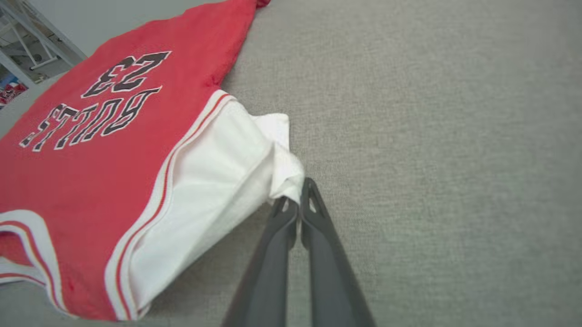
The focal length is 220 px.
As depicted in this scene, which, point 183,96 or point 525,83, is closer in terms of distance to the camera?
point 525,83

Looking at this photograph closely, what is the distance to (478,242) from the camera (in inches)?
4.24

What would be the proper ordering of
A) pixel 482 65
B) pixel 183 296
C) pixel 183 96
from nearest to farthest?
pixel 183 296
pixel 482 65
pixel 183 96

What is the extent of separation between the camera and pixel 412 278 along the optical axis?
10.8cm

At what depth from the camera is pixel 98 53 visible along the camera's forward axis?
31.0cm

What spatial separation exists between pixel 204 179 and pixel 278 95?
0.309 ft

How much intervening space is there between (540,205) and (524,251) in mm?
26

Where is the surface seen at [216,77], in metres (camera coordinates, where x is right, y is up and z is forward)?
(-0.068, 0.080, 0.206)

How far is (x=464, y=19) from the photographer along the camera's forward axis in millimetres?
189

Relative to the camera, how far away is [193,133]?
167 mm

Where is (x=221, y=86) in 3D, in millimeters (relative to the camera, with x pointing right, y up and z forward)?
(-67, 75, 218)

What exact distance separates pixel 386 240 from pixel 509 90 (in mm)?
133

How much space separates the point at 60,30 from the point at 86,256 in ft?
2.718

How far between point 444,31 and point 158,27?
1.117 ft

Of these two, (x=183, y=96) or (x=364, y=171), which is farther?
(x=183, y=96)

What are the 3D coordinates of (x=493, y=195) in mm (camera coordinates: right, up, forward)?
(108, -18, 115)

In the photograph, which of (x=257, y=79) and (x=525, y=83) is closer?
(x=525, y=83)

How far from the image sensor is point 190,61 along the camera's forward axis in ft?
0.745

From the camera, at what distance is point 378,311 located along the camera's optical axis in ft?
0.346

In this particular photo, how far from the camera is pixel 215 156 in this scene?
15.2 cm

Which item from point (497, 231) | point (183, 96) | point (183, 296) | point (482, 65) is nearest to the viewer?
point (497, 231)

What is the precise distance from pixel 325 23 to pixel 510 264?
0.249m

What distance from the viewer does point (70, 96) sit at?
0.261 meters
